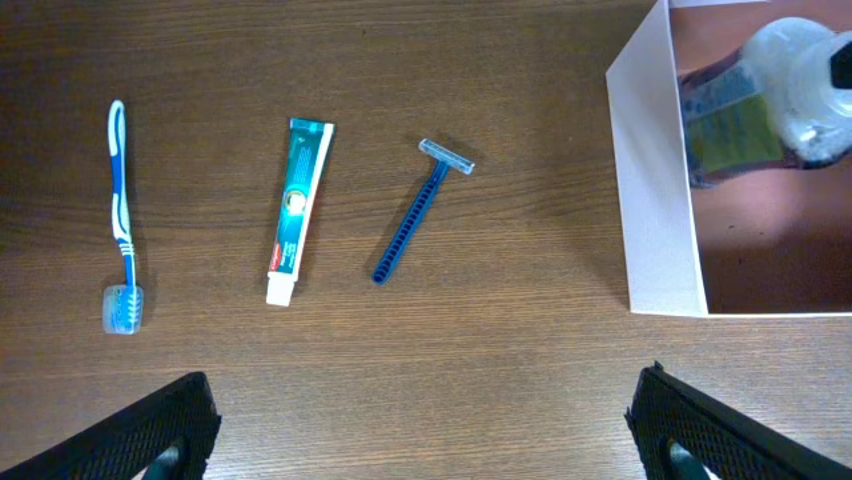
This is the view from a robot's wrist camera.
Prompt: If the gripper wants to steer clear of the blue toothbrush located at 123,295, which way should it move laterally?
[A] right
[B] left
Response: [A]

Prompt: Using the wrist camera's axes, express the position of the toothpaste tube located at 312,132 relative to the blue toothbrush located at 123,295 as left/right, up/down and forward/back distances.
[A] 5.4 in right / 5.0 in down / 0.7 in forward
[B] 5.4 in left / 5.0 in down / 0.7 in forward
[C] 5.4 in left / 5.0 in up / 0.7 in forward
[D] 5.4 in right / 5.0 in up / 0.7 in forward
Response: [D]

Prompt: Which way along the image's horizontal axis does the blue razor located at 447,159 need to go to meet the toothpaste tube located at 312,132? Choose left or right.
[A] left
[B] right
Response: [A]

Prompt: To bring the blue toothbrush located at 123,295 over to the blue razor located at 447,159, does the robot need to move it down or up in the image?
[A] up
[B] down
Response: [A]

